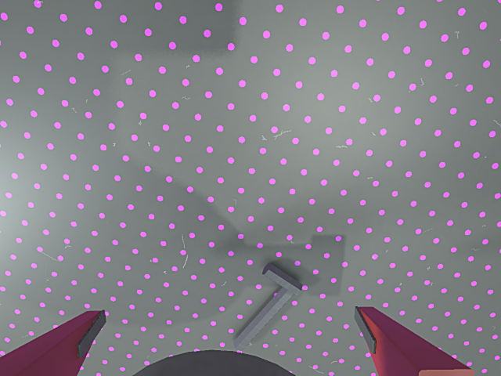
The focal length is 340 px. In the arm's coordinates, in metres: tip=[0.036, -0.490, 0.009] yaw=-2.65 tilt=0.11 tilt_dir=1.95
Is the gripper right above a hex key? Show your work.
Hex key: at (271, 306)
Where the gripper would land: (233, 274)
Error right in the image: about 0.019 m
Error up in the image: about -0.016 m
Image right, in the arm's axes = (cos(yaw), sin(yaw)) = (cos(-2.65), sin(-2.65)) = (-0.882, -0.472)
Image up, in the arm's axes = (-sin(yaw), cos(yaw)) = (0.472, -0.882)
Move = error right * image right + error up * image up = 0.019 * (-0.882, -0.472) + (-0.016) * (0.472, -0.882) = (-0.024, 0.005) m
Target = tip + move = (0.036, -0.490) + (-0.024, 0.005) = (0.012, -0.485) m
Distance to move = sqrt((-0.024)^2 + 0.005^2) = 0.025 m
Lined up (within 0.02 m)? 0.025 >= 0.02, so no
